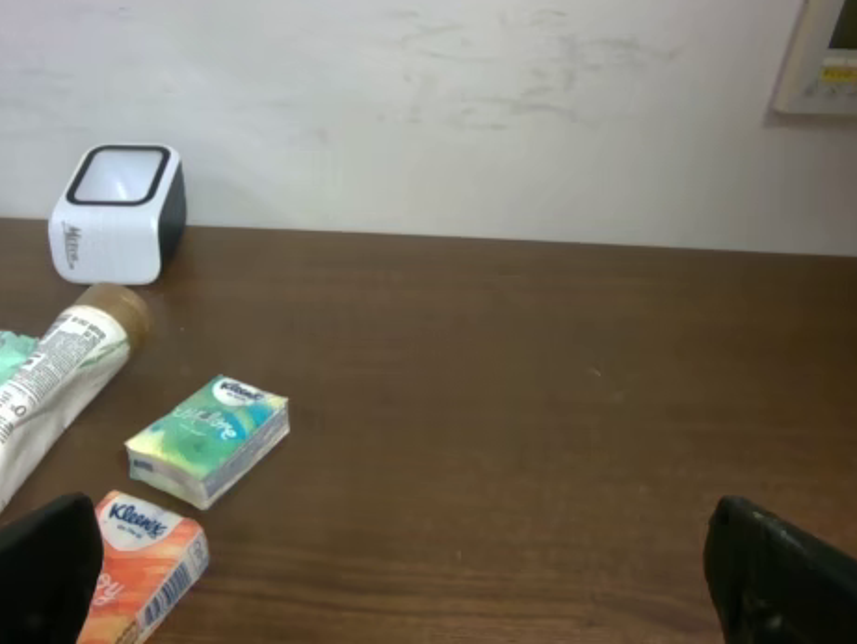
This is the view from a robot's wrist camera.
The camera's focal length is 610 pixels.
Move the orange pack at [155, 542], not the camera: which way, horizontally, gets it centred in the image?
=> right
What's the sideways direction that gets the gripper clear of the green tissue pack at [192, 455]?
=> right
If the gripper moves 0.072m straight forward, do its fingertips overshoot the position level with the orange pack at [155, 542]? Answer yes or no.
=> no
